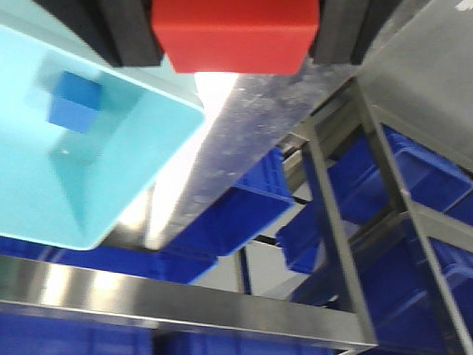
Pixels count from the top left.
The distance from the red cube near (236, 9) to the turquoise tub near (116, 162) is 39 cm.
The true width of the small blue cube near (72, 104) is 4 cm.
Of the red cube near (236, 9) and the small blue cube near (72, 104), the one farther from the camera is the small blue cube.
